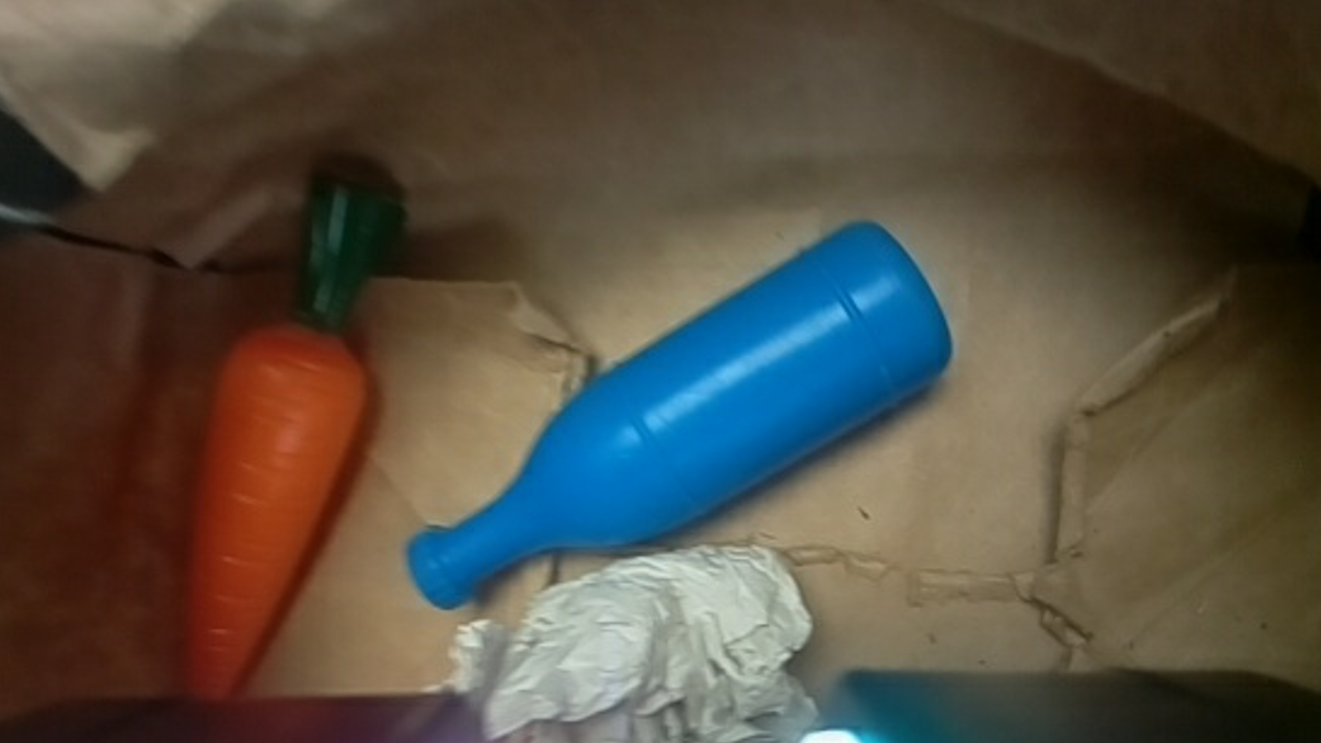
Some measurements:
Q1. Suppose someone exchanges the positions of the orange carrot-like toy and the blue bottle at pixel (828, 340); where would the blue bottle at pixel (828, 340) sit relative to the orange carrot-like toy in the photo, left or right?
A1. Left.

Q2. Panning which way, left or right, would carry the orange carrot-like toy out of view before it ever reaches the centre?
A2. Right.

